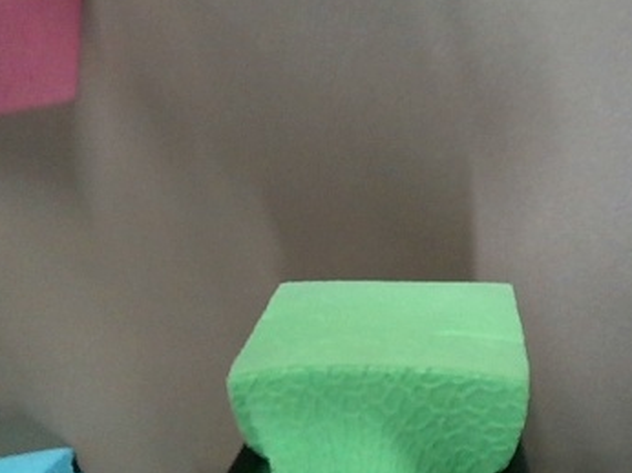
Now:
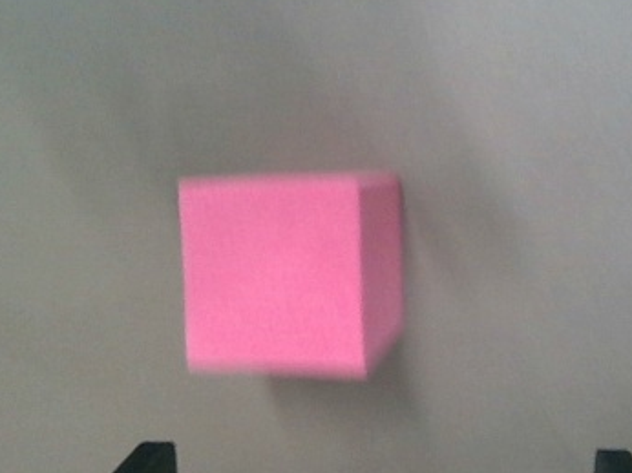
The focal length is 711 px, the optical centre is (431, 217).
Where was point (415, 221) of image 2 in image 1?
out of view
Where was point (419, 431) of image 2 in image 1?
[83, 217]
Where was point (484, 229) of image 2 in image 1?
[175, 8]
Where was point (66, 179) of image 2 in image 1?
out of view
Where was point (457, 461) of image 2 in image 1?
[119, 255]
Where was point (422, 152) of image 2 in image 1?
out of view
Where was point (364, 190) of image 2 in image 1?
out of view
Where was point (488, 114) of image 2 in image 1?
out of view
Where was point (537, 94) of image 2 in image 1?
out of view
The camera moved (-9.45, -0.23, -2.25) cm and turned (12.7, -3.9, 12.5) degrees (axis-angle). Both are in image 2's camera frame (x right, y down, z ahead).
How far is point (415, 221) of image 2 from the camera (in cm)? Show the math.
Same point in image 1: out of view, so can't triangulate
Depth: about 27.0 cm
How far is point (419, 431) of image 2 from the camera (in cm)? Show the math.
Same point in image 1: (83, 217)
Lens distortion: small
With the camera's turn undone = (83, 217) rotated by (-12.7, 3.9, -12.5) degrees = (155, 445)
Shift in x = 155 - 419 = -264 px
Pixels from centre = 155 - 431 = -276 px
Depth = (focal length * move right - pixels from centre * move ahead) / shift = (711 * (-9.45) - (-276) * (-2.25)) / (-264) = (-6718.95 - 621) / (-264) = -7339.95 / (-264) = 27.8 cm
